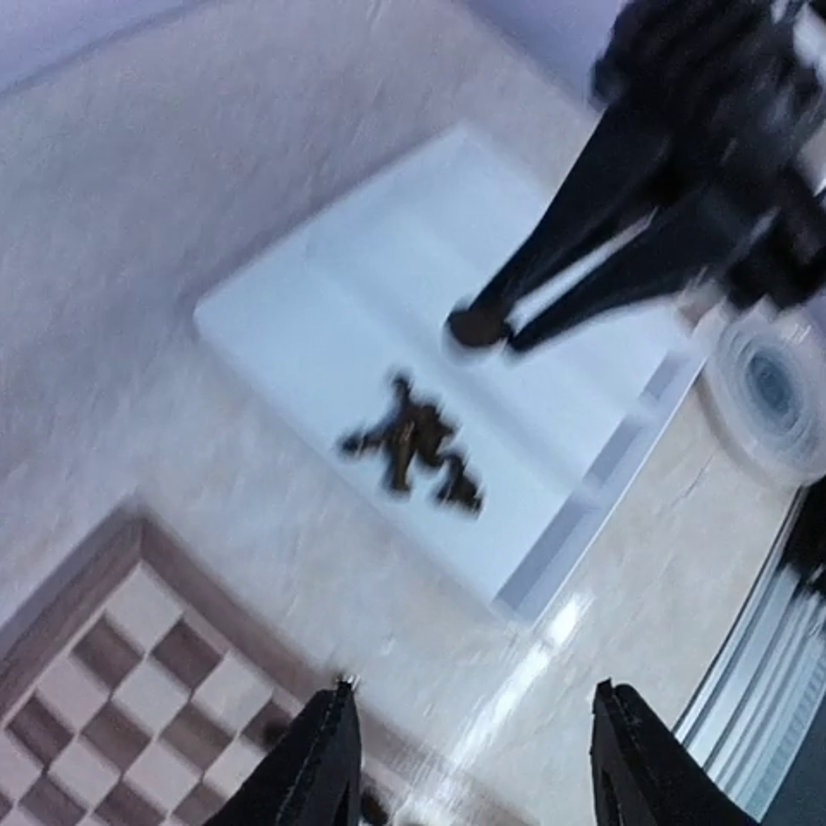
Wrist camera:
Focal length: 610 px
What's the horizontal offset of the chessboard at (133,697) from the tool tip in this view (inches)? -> 6.6 inches to the left
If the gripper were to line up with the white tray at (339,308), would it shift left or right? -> Left
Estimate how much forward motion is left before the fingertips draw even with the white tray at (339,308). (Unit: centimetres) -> 31.6 centimetres
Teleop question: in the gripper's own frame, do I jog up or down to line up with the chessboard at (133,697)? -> Down
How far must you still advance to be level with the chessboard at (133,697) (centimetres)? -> 10.1 centimetres
